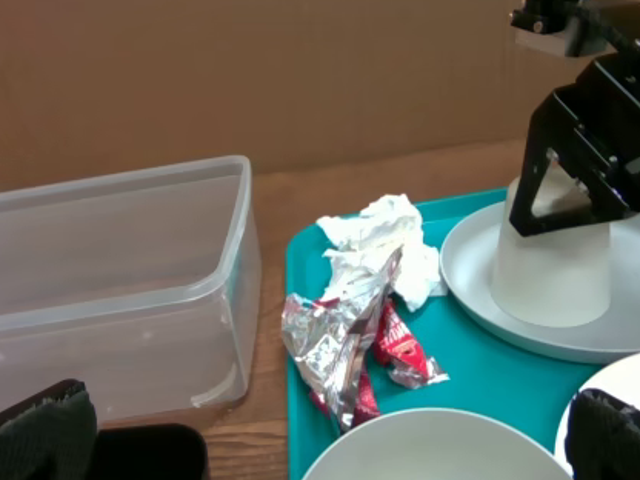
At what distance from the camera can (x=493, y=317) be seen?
0.332 meters

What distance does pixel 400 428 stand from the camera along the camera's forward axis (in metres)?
0.225

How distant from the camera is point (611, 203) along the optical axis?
22.3cm

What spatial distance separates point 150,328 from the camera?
27.1 centimetres

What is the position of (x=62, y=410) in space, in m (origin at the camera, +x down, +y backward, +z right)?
(0.029, -0.086, -0.044)

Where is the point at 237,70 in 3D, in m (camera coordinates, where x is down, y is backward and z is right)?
(-0.195, -0.572, -0.094)

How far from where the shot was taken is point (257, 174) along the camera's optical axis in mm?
629

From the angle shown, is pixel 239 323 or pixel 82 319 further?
pixel 239 323

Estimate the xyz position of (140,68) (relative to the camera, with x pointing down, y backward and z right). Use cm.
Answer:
(-19.9, -57.8, -20.7)

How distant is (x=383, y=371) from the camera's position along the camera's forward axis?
31.2cm

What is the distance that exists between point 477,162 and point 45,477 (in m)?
0.541

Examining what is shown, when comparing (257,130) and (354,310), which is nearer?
(354,310)

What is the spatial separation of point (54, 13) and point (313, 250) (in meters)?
0.406

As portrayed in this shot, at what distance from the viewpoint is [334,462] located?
218 mm

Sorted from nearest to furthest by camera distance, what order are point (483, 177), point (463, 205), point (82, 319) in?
point (82, 319) → point (463, 205) → point (483, 177)

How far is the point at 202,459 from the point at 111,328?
0.274 feet

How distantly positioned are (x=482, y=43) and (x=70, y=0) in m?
0.457

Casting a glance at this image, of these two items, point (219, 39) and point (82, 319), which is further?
point (219, 39)

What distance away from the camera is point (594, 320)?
31.9cm

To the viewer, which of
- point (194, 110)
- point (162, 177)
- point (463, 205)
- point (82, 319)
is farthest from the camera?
point (194, 110)

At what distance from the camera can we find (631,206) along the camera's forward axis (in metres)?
0.217

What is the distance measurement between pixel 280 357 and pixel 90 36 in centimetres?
44.5

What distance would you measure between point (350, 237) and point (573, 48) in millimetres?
186
